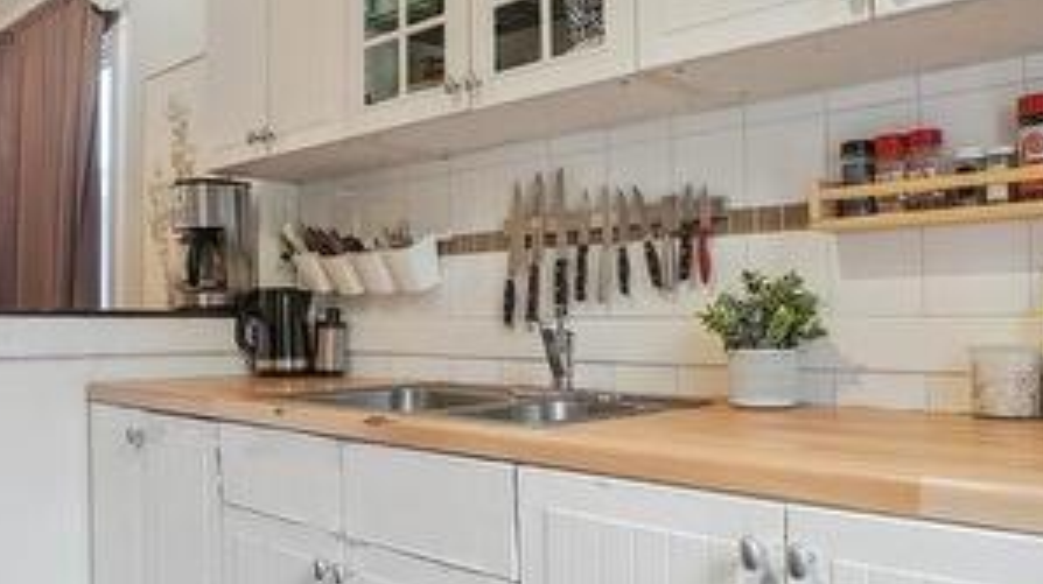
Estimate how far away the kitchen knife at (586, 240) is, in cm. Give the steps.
Edges: (589, 195), (576, 302)
Physical size parallel to the image plane ≈ 21.8 cm
Apparent size = √((589 - 576)² + (302 - 195)²) = 108 px
Focal length ≈ 940 px
Depth = focal length × physical size / apparent size = 940 × 21.8 / 108 = 189.7 cm
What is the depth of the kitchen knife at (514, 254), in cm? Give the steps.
Edges: (516, 183), (512, 327)
Physical size parallel to the image plane ≈ 31.0 cm
Apparent size = √((516 - 512)² + (327 - 183)²) = 144 px
Depth = focal length × physical size / apparent size = 940 × 31.0 / 144 = 202.4 cm
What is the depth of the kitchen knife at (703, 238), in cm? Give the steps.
Edges: (704, 189), (703, 286)
Physical size parallel to the image plane ≈ 17.5 cm
Apparent size = √((704 - 703)² + (286 - 189)²) = 97 px
Depth = focal length × physical size / apparent size = 940 × 17.5 / 97 = 169.6 cm
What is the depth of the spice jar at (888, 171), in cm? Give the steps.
Edges: (890, 132), (890, 211)
Physical size parallel to the image plane ≈ 12.2 cm
Apparent size = 211 - 132 = 79 px
Depth = focal length × physical size / apparent size = 940 × 12.2 / 79 = 145.2 cm
